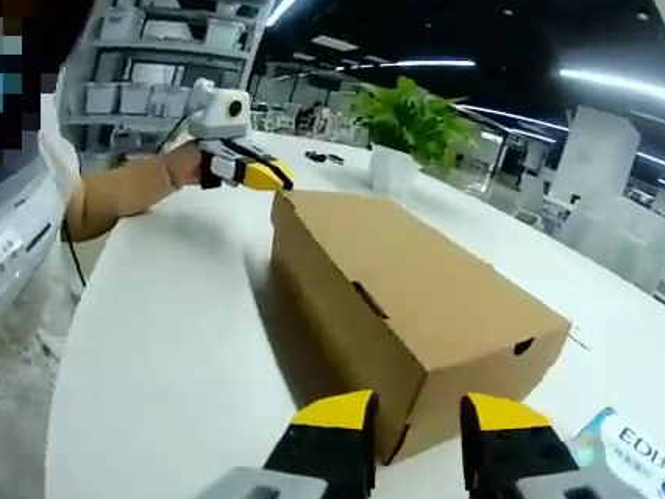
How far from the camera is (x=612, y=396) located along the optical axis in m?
0.237

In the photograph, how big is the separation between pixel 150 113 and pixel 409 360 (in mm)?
2569

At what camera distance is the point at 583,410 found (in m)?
0.222

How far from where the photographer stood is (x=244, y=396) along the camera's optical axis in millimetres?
210

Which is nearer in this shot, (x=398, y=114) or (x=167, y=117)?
(x=398, y=114)

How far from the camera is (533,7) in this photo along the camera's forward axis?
79.18 inches

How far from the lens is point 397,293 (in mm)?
194

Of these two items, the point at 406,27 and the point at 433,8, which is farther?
the point at 406,27

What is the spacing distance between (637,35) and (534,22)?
113.8 centimetres

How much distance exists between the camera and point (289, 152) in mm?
1234

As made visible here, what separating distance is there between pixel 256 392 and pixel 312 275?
0.329ft

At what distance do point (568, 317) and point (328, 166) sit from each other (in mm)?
907

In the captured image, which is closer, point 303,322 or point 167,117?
point 303,322

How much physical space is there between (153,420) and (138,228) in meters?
0.304

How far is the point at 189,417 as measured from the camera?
0.595ft

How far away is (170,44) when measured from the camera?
6.088 ft

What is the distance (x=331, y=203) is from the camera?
13.60 inches

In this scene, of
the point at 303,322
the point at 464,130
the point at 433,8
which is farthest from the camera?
the point at 433,8

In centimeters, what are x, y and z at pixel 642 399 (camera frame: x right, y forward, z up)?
(35.5, 22.6, -19.1)

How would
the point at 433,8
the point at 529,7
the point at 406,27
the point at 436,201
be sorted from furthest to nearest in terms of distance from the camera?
1. the point at 406,27
2. the point at 433,8
3. the point at 529,7
4. the point at 436,201

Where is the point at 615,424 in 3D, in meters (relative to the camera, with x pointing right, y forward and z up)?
(0.186, 0.137, -0.127)

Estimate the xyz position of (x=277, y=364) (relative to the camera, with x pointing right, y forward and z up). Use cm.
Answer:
(-4.7, 24.7, -9.0)

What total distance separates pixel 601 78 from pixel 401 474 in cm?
428.7
